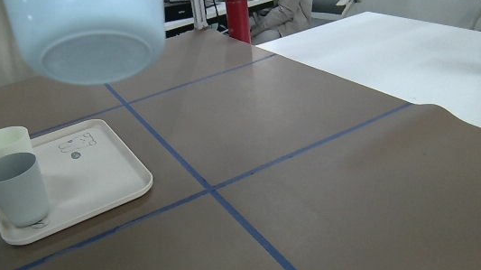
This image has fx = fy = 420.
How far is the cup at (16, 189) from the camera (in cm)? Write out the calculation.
Actual span ≈ 10.0 cm
Opposite edges: (2, 157), (32, 223)
Span in pixels = √((32 − 2)² + (223 − 157)²) = 72 px
Depth = focal length × actual span ÷ span in pixels = 420 × 10.0 ÷ 72 = 58.3 cm
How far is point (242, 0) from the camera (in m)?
1.180
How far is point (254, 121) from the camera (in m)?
0.756
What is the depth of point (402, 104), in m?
0.723
